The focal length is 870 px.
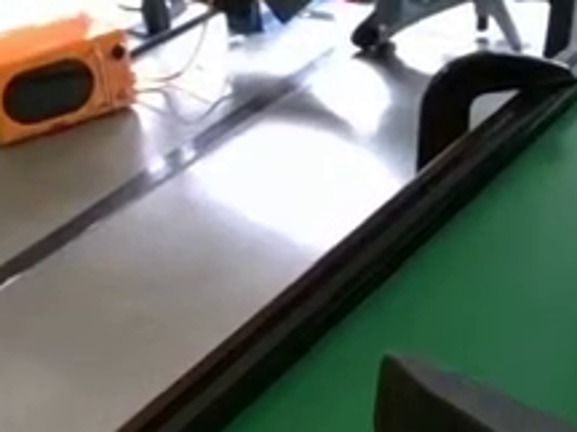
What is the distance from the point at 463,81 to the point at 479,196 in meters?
0.093

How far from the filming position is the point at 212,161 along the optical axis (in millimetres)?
2246

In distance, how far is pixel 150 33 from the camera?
2951 mm

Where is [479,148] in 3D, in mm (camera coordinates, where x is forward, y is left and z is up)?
(489, -95, 35)

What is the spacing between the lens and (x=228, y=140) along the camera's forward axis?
234.2 centimetres

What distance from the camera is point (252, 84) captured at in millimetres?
2631

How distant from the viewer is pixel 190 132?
238.5 centimetres

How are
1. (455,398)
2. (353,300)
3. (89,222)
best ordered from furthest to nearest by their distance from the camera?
(89,222)
(353,300)
(455,398)

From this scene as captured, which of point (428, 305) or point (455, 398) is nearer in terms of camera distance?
point (455, 398)

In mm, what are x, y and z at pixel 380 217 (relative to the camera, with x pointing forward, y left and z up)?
(434, -41, -1)

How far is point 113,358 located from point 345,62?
1415 mm

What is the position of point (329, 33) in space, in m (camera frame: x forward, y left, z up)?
(2.906, -0.115, 0.588)

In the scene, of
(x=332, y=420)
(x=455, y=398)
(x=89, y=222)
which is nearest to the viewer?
(x=455, y=398)

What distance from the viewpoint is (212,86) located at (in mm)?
2632

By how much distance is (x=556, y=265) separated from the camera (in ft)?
1.393

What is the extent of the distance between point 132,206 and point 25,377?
0.616 metres

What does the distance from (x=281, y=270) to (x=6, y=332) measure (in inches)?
22.89

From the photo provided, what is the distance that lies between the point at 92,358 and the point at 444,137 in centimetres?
119.2

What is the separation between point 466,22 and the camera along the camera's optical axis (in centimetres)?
287.9

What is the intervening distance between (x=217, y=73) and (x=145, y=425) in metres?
2.450

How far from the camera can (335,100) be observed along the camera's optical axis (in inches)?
98.71

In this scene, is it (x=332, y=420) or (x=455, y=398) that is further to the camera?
(x=332, y=420)
